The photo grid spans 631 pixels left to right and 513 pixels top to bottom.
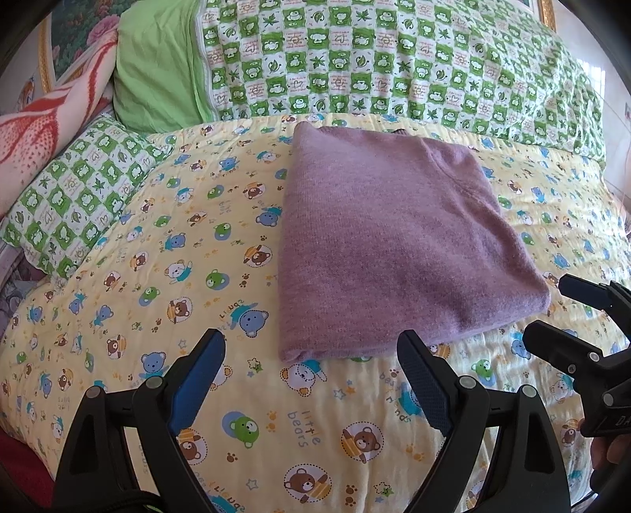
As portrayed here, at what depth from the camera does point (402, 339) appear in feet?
0.360

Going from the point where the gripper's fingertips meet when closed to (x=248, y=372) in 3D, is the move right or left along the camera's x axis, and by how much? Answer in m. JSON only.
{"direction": "left", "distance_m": 0.050}

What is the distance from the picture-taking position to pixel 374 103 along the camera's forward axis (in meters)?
0.394

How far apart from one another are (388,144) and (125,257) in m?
0.392

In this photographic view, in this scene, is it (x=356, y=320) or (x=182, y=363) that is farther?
(x=356, y=320)

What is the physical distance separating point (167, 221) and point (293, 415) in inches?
12.13

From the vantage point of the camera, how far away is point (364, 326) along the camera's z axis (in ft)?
0.516

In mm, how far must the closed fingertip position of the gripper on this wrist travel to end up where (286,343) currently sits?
39

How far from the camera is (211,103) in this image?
1.310 ft

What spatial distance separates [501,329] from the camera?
0.591 feet

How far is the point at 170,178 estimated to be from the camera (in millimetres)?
354

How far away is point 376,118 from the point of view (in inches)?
15.39

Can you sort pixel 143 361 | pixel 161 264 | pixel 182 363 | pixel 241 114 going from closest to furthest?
pixel 182 363, pixel 143 361, pixel 161 264, pixel 241 114

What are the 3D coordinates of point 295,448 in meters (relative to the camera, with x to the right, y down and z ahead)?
(-0.010, 0.128, 0.134)

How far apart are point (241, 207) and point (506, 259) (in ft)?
1.013

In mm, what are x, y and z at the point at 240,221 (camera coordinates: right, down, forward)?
(-88, -53, 295)

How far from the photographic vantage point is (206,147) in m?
0.388

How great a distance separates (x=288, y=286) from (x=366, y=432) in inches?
4.85

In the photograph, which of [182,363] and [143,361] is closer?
[182,363]

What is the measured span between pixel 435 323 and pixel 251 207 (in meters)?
0.255

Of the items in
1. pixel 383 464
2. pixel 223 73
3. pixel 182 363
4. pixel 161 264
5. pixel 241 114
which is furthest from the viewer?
pixel 241 114

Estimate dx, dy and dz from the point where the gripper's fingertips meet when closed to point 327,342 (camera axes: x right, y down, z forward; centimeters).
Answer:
(1.1, 1.6, 2.2)

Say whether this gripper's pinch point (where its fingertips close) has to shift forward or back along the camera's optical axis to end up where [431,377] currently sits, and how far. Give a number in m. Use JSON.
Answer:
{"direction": "back", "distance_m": 0.054}

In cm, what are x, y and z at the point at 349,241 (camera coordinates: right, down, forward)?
(2.8, -1.6, 17.6)

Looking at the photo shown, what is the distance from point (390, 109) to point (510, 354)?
0.465 meters

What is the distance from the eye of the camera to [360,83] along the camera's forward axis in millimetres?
364

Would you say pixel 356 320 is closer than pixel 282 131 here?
Yes
